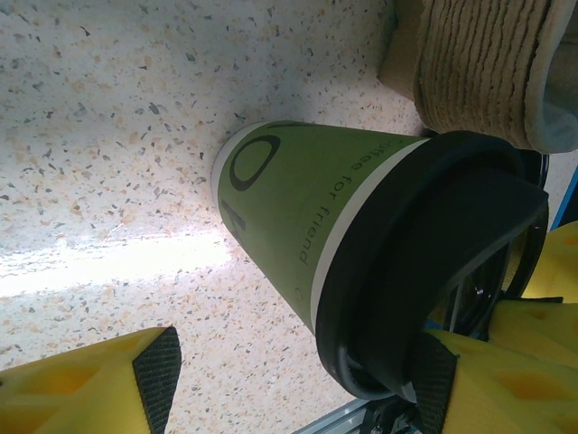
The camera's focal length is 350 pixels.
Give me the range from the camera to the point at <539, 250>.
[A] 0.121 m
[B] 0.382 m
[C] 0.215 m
A
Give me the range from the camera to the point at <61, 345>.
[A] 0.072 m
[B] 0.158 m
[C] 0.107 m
B
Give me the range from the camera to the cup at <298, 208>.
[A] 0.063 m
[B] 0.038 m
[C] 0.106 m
C
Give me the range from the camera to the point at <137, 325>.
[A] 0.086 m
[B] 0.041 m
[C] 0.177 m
C
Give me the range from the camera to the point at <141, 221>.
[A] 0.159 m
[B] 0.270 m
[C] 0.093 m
A
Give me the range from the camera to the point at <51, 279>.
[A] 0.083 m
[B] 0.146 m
B
